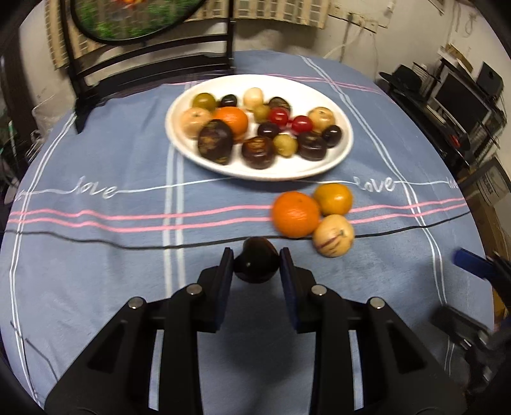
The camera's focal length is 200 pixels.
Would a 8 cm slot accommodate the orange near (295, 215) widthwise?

Yes

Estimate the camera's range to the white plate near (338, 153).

Approximately 22.4 cm

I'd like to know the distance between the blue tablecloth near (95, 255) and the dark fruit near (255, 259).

Approximately 17.0 cm

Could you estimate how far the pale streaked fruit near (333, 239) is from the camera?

Approximately 16.3 cm

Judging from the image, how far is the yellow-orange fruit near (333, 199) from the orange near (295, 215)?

Approximately 4.7 cm

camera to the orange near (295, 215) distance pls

Approximately 16.6 cm

